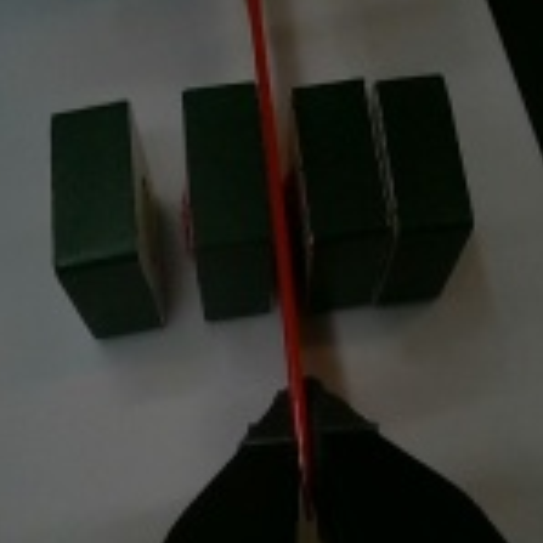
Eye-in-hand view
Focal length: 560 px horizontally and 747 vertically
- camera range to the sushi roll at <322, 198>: 12.9 centimeters.
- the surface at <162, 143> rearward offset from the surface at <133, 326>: 2.4 centimeters.
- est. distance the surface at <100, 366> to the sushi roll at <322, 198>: 7.1 centimeters.
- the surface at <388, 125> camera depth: 13.2 centimeters.
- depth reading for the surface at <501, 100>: 17.6 centimeters.
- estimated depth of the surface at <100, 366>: 15.3 centimeters.
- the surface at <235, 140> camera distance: 13.5 centimeters.
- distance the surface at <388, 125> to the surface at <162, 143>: 7.4 centimeters.
